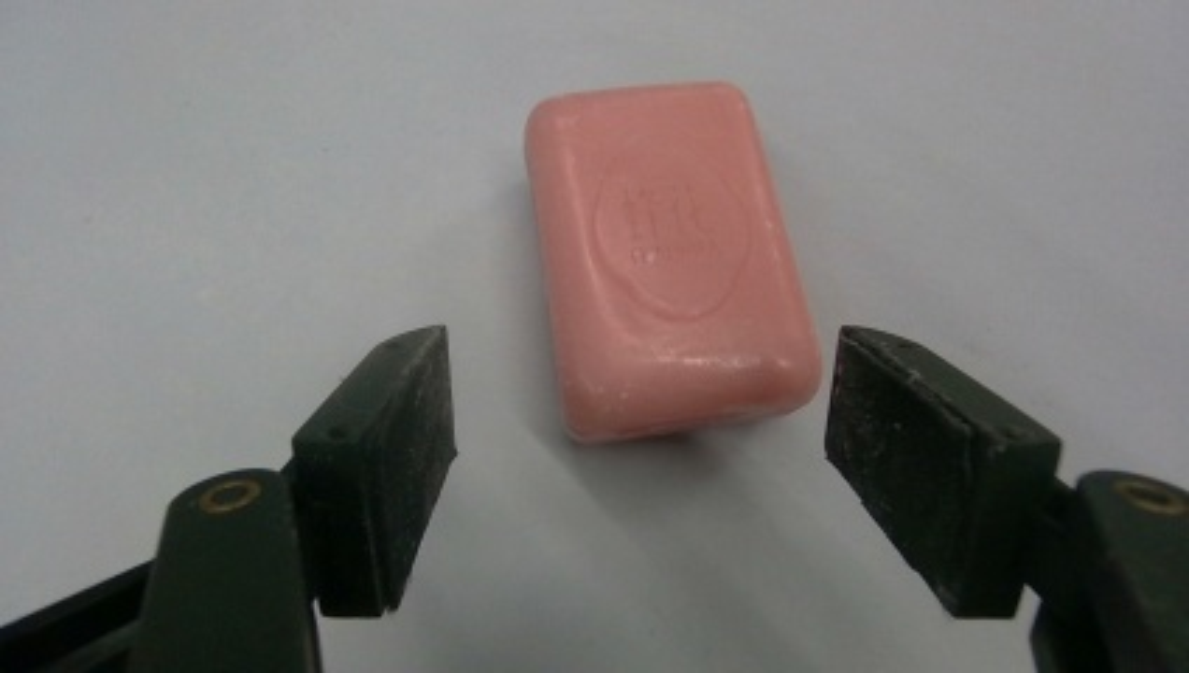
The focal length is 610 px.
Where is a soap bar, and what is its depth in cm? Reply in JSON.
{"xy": [666, 253], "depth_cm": 12.1}
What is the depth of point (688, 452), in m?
0.135
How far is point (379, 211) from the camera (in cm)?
15.3
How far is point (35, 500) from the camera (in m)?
0.129
